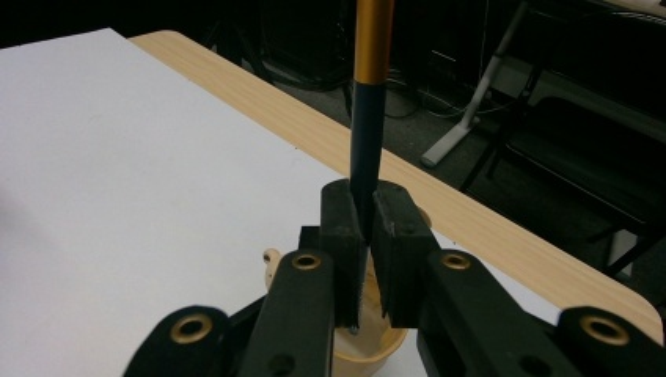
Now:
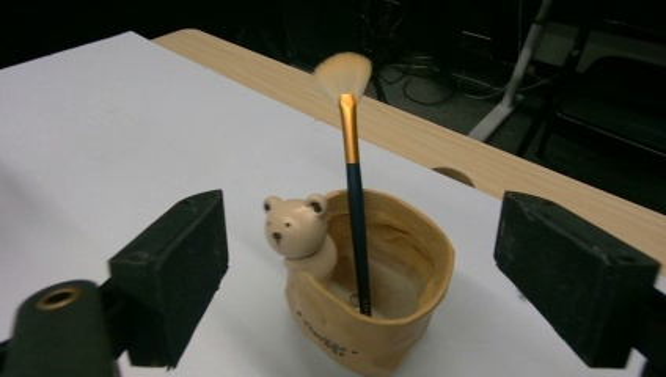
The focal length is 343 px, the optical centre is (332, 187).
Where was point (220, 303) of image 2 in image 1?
hidden
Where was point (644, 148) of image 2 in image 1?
[573, 185]
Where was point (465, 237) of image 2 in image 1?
hidden
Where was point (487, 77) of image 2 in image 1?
[450, 97]
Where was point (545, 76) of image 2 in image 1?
[501, 103]
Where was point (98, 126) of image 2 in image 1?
[76, 134]
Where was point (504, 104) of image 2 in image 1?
[462, 125]
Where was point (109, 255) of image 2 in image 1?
[93, 274]
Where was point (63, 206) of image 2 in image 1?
[43, 219]
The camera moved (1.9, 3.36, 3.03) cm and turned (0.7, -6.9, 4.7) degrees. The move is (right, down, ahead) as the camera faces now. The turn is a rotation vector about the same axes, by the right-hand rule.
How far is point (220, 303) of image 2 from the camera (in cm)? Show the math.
Same point in image 1: hidden, so can't triangulate
Depth ≈ 22.0 cm
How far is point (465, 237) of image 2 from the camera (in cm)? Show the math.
Same point in image 1: hidden, so can't triangulate
Depth ≈ 25.2 cm
